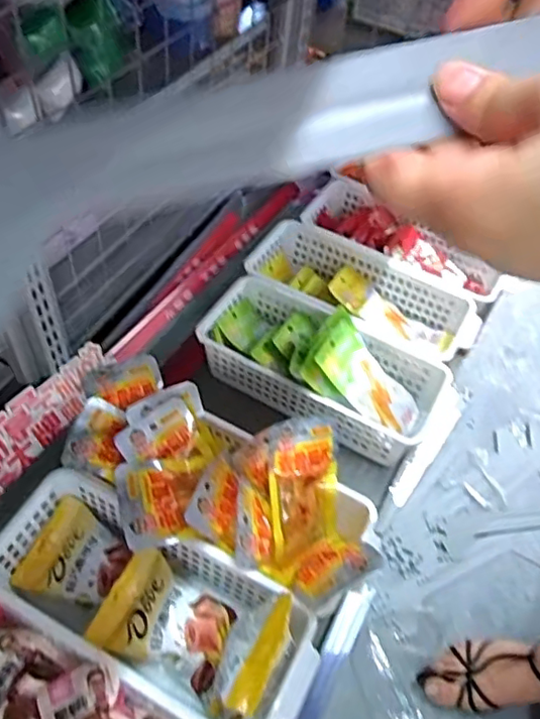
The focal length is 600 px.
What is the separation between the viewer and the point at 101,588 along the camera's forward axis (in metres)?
0.558

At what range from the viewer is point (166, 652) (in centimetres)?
53.3

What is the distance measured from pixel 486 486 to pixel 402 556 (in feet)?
0.690

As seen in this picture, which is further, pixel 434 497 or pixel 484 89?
pixel 434 497

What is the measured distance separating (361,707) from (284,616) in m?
0.440

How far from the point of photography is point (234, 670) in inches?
18.56

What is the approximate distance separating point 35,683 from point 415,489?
67.7 centimetres

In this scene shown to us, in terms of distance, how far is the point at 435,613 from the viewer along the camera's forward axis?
0.879 meters

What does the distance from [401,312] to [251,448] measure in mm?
349

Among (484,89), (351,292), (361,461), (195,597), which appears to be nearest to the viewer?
(484,89)

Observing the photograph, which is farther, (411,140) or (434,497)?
(434,497)

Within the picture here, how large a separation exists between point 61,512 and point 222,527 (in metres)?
0.167

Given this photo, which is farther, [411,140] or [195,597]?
[195,597]

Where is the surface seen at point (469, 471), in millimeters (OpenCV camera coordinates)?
(347, 196, 1042)

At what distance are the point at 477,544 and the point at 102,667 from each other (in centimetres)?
68.1

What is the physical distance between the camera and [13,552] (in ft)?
1.822

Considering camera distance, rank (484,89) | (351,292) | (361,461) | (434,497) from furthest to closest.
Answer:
1. (434,497)
2. (351,292)
3. (361,461)
4. (484,89)

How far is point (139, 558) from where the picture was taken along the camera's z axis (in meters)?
0.562

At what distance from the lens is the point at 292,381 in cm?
68.4

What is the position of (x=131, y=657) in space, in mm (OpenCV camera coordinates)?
(-125, 271, 534)

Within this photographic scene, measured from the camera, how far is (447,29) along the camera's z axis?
217 millimetres

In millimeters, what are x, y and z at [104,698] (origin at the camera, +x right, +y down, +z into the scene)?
(-133, 273, 473)

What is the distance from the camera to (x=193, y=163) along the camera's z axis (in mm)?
222
